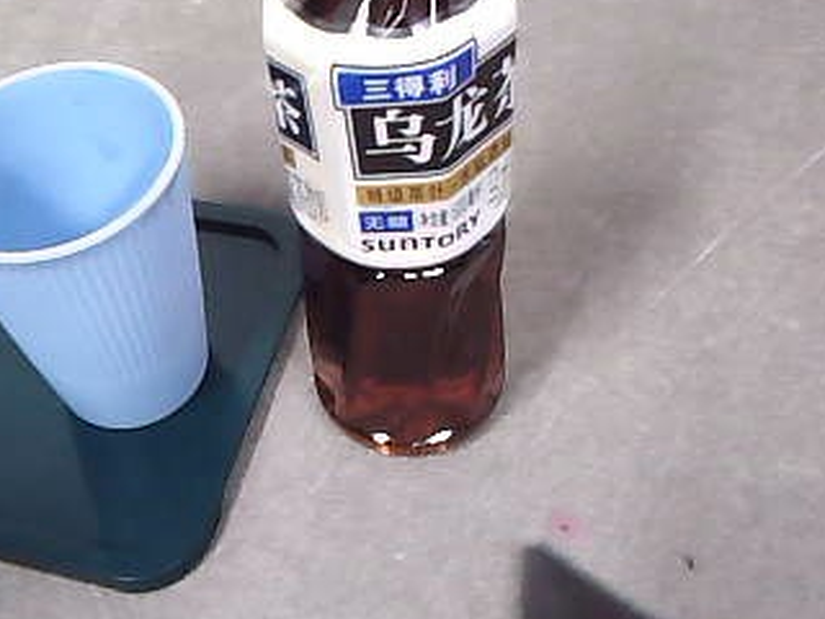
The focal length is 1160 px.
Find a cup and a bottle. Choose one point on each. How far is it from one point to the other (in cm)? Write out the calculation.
Cup: pixel (52, 194), depth ~ 38.8 cm
Bottle: pixel (390, 9), depth ~ 25.4 cm
Offset in the image plane ~ 10.0 cm
Depth offset = 38.8 - 25.4 = 13.4 cm
Distance = sqrt(offset in the image plane**2 + depth offset**2) = sqrt(10.0**2 + 13.4**2) = 16.7 cm
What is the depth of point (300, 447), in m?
0.40
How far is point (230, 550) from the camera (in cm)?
37.6
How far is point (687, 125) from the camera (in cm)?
45.8
